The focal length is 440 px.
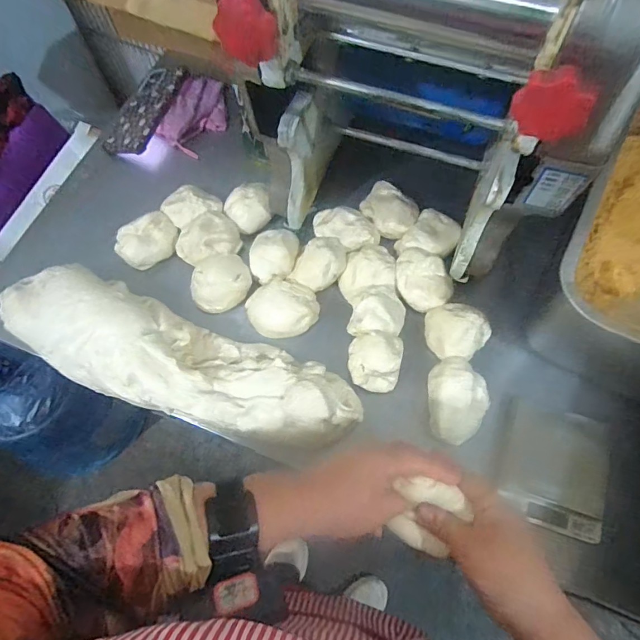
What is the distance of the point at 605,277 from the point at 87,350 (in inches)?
22.13

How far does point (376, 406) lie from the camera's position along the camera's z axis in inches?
20.45

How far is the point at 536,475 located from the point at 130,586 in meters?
0.40

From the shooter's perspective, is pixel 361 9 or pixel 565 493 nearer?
pixel 361 9

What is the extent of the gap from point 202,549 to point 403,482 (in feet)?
0.52

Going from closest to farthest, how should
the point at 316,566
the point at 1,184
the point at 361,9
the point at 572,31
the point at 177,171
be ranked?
the point at 572,31 < the point at 361,9 < the point at 177,171 < the point at 1,184 < the point at 316,566

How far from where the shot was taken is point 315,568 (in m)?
1.15

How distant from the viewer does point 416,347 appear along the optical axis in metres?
0.53

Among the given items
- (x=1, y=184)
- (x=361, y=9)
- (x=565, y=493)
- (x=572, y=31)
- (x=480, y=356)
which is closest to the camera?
(x=572, y=31)

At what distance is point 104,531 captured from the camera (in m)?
0.29

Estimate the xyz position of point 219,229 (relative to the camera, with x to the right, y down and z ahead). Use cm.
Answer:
(-12.9, -11.7, 56.7)

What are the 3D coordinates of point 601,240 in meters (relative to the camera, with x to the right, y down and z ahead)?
(0.306, -0.086, 0.480)

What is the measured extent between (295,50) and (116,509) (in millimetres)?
387

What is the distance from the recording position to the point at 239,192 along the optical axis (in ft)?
1.92

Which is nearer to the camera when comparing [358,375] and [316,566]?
[358,375]

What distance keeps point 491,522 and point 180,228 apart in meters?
0.49

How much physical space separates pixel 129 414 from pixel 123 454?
0.13m

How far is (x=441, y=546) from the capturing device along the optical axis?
36.3 centimetres

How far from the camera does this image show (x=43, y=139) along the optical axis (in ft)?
2.90

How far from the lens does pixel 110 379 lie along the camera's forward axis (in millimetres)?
470

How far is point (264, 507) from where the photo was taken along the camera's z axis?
13.02 inches

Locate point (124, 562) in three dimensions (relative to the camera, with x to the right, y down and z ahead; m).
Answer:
(-0.128, 0.158, 0.289)

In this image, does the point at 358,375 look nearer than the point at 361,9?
No
